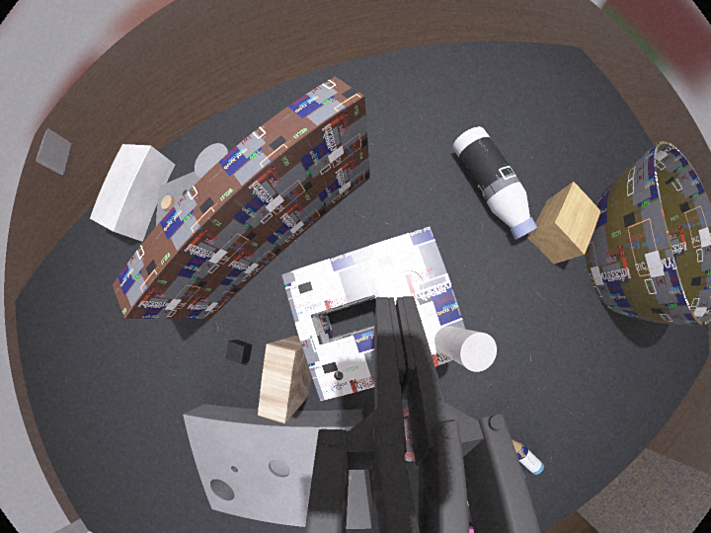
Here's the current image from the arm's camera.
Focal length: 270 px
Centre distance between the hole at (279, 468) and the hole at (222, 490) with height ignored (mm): 98
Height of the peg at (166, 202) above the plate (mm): 8
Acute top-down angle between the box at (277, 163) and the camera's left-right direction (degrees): 41
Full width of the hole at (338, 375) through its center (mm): 8
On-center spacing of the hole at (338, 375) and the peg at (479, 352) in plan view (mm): 91
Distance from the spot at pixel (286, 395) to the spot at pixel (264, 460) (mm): 109
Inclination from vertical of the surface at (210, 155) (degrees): 90
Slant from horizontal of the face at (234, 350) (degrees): 0
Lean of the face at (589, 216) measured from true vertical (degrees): 90
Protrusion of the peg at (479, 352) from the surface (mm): 68
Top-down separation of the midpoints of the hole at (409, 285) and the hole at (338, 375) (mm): 91
